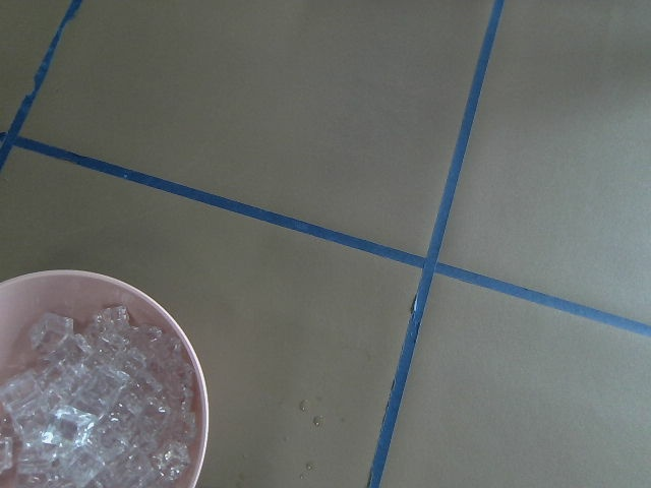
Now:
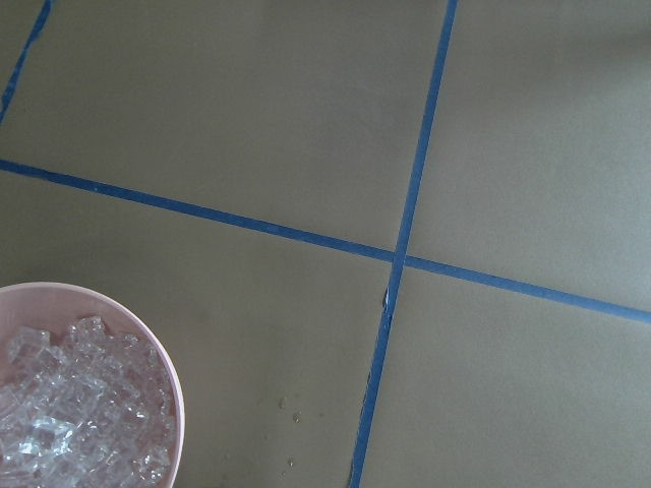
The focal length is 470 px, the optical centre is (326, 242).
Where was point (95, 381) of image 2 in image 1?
[117, 373]
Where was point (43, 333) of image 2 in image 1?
[67, 320]
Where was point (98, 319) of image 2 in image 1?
[123, 309]
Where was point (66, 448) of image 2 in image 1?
[86, 440]
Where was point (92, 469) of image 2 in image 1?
[111, 462]
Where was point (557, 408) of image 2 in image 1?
[584, 428]
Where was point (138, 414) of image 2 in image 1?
[160, 409]
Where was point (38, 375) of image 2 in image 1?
[60, 363]
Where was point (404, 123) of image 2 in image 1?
[442, 126]
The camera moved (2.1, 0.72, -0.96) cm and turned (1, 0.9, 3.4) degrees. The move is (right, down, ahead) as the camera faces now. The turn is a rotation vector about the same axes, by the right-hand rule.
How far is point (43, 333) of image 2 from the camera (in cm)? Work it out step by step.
In image 1: (67, 320)
Lens distortion: small
Corrected for the turn = (67, 320) rotated by (-1, -0.9, -3.4) degrees = (62, 345)
Parallax in x = 62 - 43 = 19 px
Pixels from centre = 62 - 326 = -264 px
Depth = (focal length · move right - pixels from centre · move ahead) / parallax = (470 · 2.1 - (-264) · (-0.96)) / 19 = (987 - 253.44) / 19 = 733.56 / 19 = 38.6 cm
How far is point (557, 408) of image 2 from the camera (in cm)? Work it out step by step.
In image 1: (584, 428)
Lens distortion: small
Corrected for the turn = (584, 428) rotated by (-1, -0.9, -3.4) degrees = (587, 420)
Parallax in x = 587 - 557 = 30 px
Pixels from centre = 587 - 326 = 261 px
Depth = (focal length · move right - pixels from centre · move ahead) / parallax = (470 · 2.1 - 261 · (-0.96)) / 30 = (987 - (-250.56)) / 30 = 1237.56 / 30 = 41.3 cm
